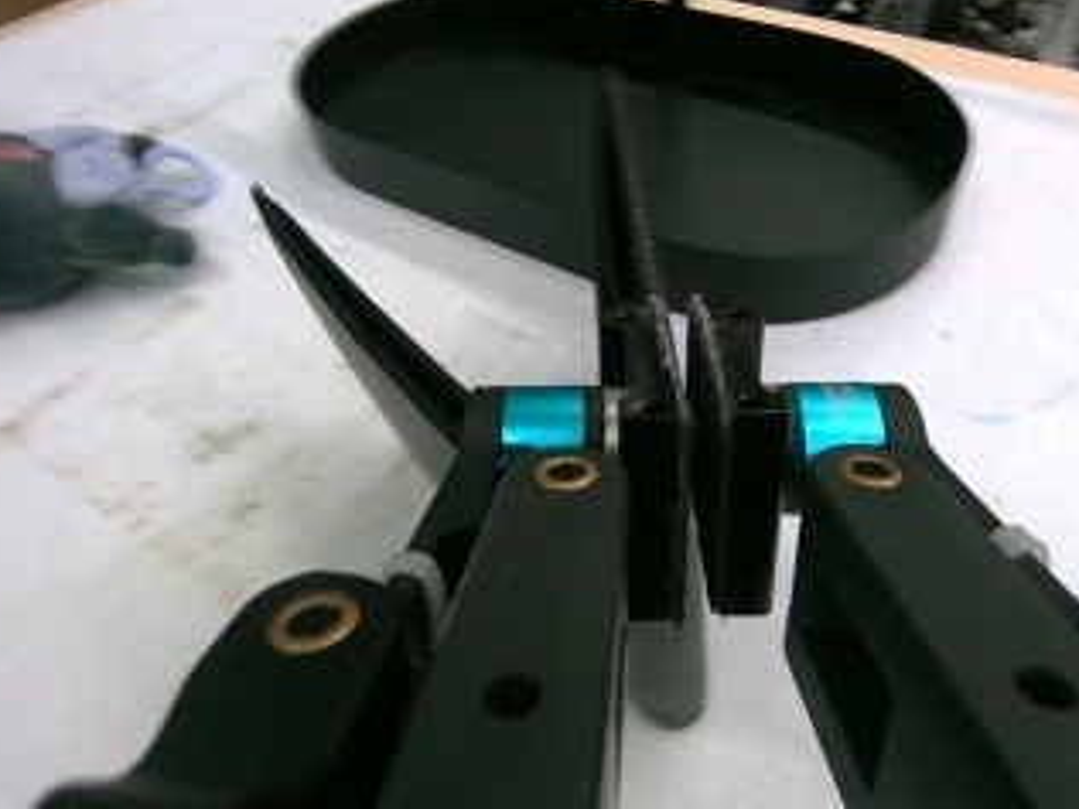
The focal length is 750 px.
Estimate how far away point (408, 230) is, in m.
0.297
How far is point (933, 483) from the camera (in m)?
0.074
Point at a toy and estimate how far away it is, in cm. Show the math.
Position in the image: (25, 209)
Edge pixels: (7, 136), (63, 293)
Size in pixels = √((63 − 7)² + (293 − 136)²) = 167 px
Real size ≈ 6.0 cm
Distance from the camera = focal length × real size ÷ size in pixels = 750 × 6.0 ÷ 167 = 26.9 cm
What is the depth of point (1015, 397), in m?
0.223
